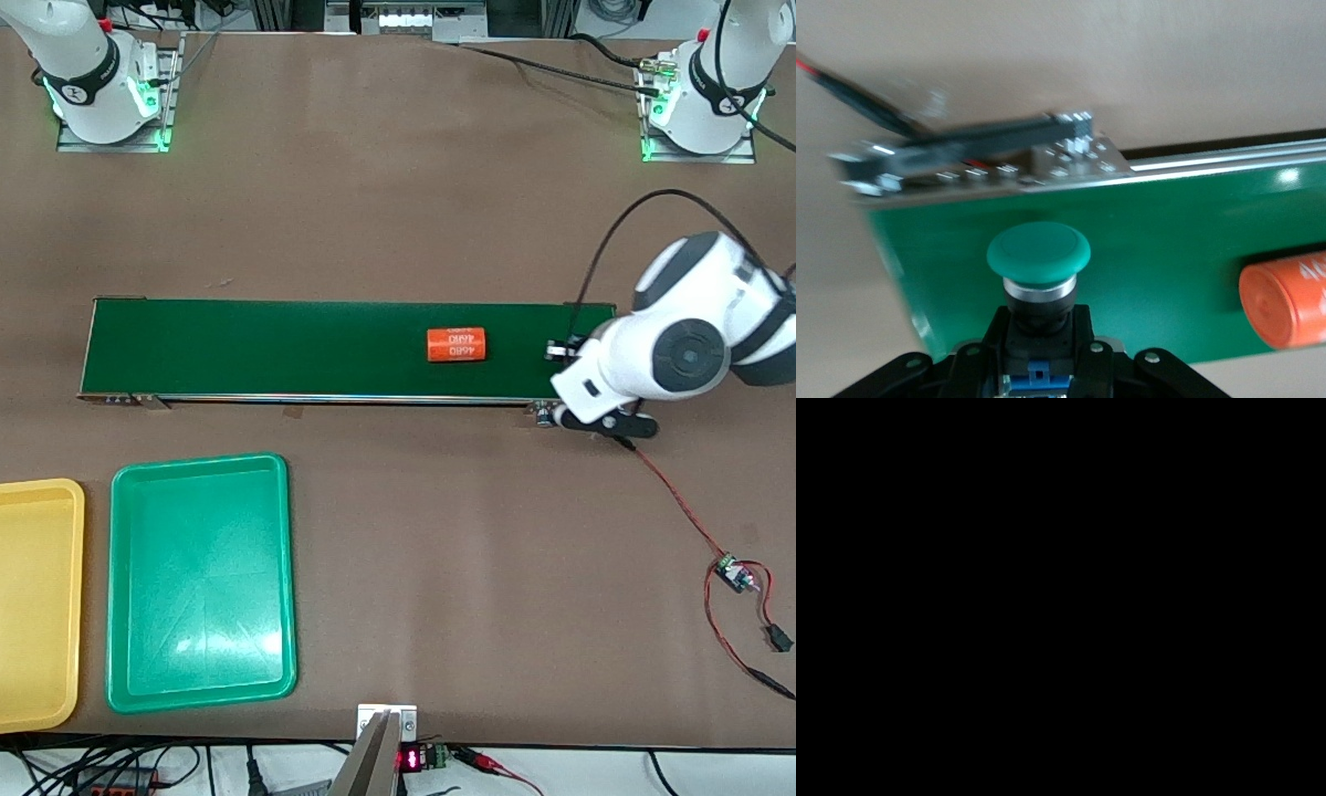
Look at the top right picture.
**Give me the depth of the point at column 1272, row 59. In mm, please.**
The camera is 205 mm from the point at column 1272, row 59.

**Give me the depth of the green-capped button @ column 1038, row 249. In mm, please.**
Depth: 125 mm.

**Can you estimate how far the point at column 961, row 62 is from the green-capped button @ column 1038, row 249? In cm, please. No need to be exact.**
It's about 13 cm.

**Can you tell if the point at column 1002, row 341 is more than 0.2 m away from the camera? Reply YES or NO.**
NO

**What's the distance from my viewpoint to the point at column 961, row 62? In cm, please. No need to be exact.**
19 cm.

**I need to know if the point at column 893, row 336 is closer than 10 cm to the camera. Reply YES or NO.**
NO

